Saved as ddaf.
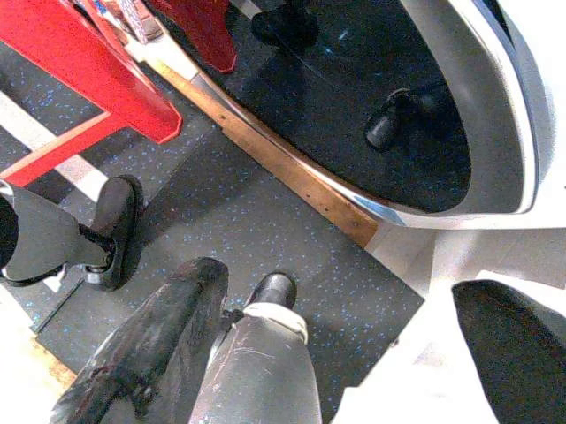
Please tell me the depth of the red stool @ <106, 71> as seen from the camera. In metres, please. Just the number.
0.406
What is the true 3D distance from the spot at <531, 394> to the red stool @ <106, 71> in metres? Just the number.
0.462
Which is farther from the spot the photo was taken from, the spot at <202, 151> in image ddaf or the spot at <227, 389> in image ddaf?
spot at <202, 151> in image ddaf
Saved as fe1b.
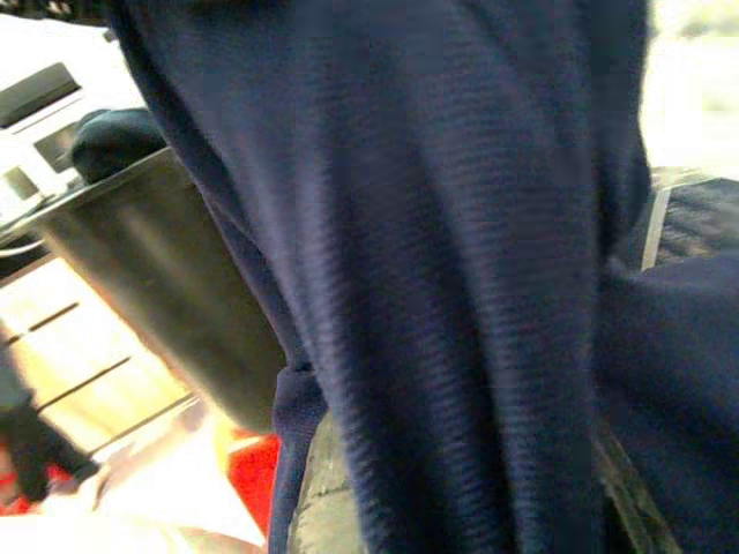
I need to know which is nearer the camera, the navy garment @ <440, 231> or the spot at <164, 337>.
navy garment @ <440, 231>
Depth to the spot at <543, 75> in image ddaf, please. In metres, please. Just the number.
0.162
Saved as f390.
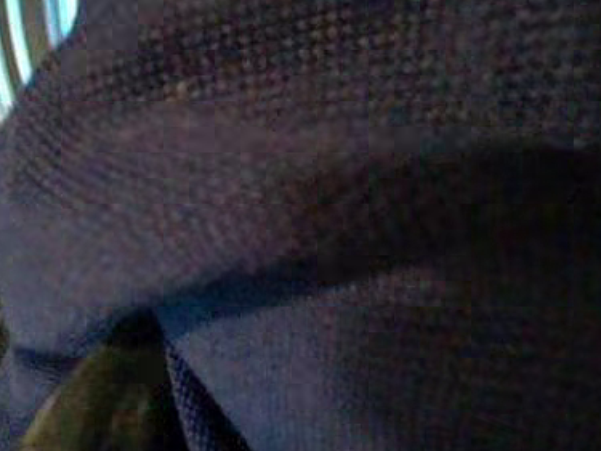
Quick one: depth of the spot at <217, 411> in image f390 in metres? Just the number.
0.070
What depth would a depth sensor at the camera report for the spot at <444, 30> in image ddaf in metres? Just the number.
0.152
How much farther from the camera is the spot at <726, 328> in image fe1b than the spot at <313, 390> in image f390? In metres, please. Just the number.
0.024
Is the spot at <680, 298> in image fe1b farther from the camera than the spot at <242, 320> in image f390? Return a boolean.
True
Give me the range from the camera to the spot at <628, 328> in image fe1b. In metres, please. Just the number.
0.088
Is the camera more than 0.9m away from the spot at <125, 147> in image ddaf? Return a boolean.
False
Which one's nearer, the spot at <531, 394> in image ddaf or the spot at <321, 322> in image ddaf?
spot at <531, 394> in image ddaf
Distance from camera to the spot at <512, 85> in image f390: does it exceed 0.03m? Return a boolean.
True
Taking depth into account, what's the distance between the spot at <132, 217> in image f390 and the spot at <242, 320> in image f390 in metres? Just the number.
0.015
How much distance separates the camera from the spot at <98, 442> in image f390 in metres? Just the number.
0.070
